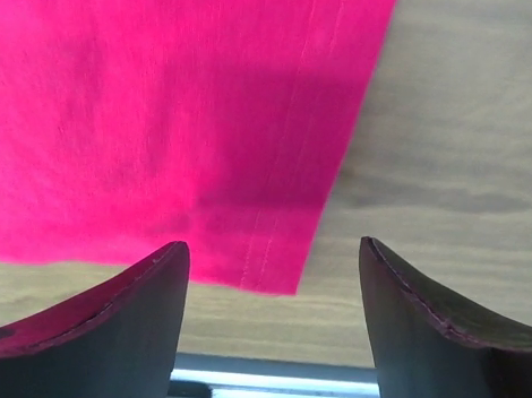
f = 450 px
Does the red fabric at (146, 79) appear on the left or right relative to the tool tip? left
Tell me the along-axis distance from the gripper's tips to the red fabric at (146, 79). about 26 millimeters
